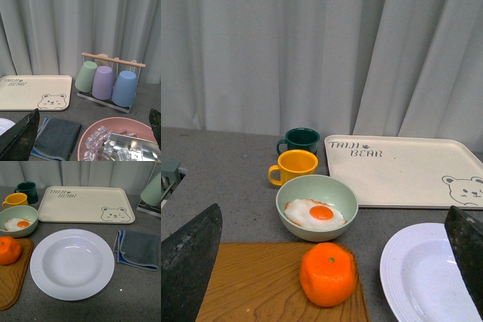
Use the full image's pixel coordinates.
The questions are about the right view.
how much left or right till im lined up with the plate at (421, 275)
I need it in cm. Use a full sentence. Compared with the fingertips, the plate at (421, 275) sits off to the side by 15.8 cm right.
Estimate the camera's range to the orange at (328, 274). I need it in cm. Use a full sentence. In camera coordinates, the orange at (328, 274) has a depth of 31.5 cm.
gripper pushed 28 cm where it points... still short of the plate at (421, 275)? No
